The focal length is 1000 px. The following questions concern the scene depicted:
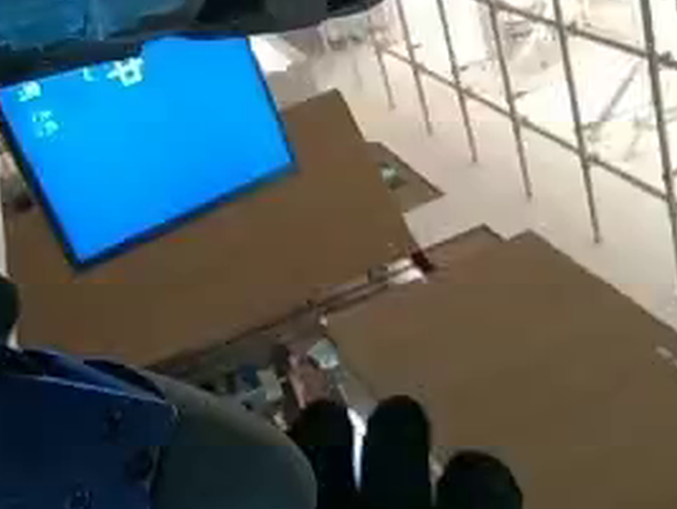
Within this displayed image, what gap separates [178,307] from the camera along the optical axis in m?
3.815

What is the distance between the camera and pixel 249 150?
135.1 cm

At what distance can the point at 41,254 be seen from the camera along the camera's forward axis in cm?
380.1

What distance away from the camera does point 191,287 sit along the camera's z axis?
3.834m

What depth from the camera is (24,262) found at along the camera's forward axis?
3785mm

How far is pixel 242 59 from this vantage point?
130.2cm
